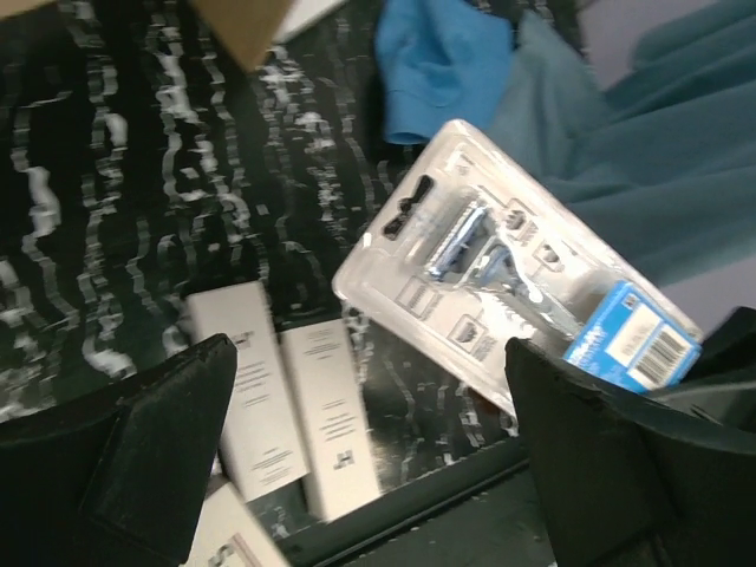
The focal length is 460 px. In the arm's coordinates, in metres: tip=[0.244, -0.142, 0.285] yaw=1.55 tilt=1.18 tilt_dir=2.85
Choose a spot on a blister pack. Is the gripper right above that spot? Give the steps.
Blister pack: pixel (474, 260)
Spot straight below the gripper: (192, 374)
Offset right in the image ≈ 0.072 m
Offset up in the image ≈ 0.048 m
Image right, in the arm's axes = (cos(yaw), sin(yaw)) = (cos(1.55), sin(1.55)) = (0.021, 1.000)
Image up, in the arm's axes = (-sin(yaw), cos(yaw)) = (-1.000, 0.021)
Move = offset right × image right + offset up × image up = 0.072 × (0.021, 1.000) + 0.048 × (-1.000, 0.021) = (-0.046, 0.073) m
New position = tip + move = (0.244, -0.142) + (-0.046, 0.073) = (0.198, -0.069) m
Distance to move = √((-0.046)² + 0.073²) = 0.086 m
Lined up (within 0.02 m)? 0.086 ≥ 0.02, so no
